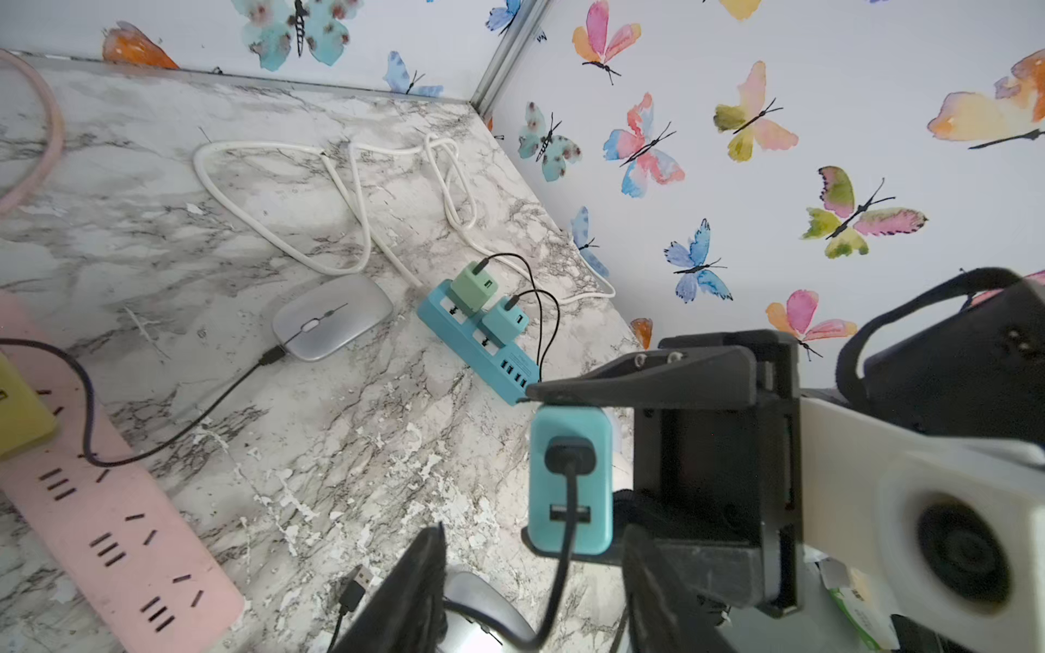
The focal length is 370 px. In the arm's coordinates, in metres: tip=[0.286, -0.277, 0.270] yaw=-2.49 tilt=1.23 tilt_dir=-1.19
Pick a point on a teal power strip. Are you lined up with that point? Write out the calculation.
Teal power strip: pixel (502, 365)
Where the gripper would land, going straight down: (311, 604)
Gap right in the picture ≈ 0.128 m
Gap up in the picture ≈ 0.218 m
Picture right, in the arm's axes = (cos(yaw), sin(yaw)) = (cos(-2.49), sin(-2.49)) = (-0.795, -0.606)
Picture up, in the arm's axes = (-sin(yaw), cos(yaw)) = (0.606, -0.795)
Move = gap right * picture right + gap up * picture up = 0.128 * (-0.795, -0.606) + 0.218 * (0.606, -0.795) = (0.030, -0.251) m
New position = tip + move = (0.286, -0.277) + (0.030, -0.251) = (0.316, -0.528) m
Length of the move = sqrt(0.030^2 + (-0.251)^2) = 0.253 m
Lined up (within 0.02 m)? 0.253 >= 0.02, so no
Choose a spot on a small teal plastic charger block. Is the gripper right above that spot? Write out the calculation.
Small teal plastic charger block: pixel (585, 423)
Where the gripper would land, going straight down: (311, 604)
Gap right in the picture ≈ 0.012 m
Gap up in the picture ≈ 0.030 m
Picture right, in the arm's axes = (cos(yaw), sin(yaw)) = (cos(-2.49), sin(-2.49)) = (-0.795, -0.606)
Picture up, in the arm's axes = (-sin(yaw), cos(yaw)) = (0.606, -0.795)
Move = gap right * picture right + gap up * picture up = 0.012 * (-0.795, -0.606) + 0.030 * (0.606, -0.795) = (0.009, -0.031) m
New position = tip + move = (0.286, -0.277) + (0.009, -0.031) = (0.295, -0.308) m
Length of the move = sqrt(0.009^2 + (-0.031)^2) = 0.032 m
Lined up (within 0.02 m)? 0.032 >= 0.02, so no
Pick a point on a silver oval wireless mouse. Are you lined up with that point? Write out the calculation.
Silver oval wireless mouse: pixel (324, 318)
Where the gripper would land, going straight down: (311, 604)
Gap right in the picture ≈ -0.060 m, after correcting for the viewing angle (in raw pixels, the point is right of the landing spot)
Gap up in the picture ≈ 0.195 m
Picture right, in the arm's axes = (cos(yaw), sin(yaw)) = (cos(-2.49), sin(-2.49)) = (-0.795, -0.606)
Picture up, in the arm's axes = (-sin(yaw), cos(yaw)) = (0.606, -0.795)
Move = gap right * picture right + gap up * picture up = -0.060 * (-0.795, -0.606) + 0.195 * (0.606, -0.795) = (0.166, -0.119) m
New position = tip + move = (0.286, -0.277) + (0.166, -0.119) = (0.452, -0.396) m
Length of the move = sqrt(0.166^2 + (-0.119)^2) = 0.204 m
Lined up (within 0.02 m)? 0.204 >= 0.02, so no
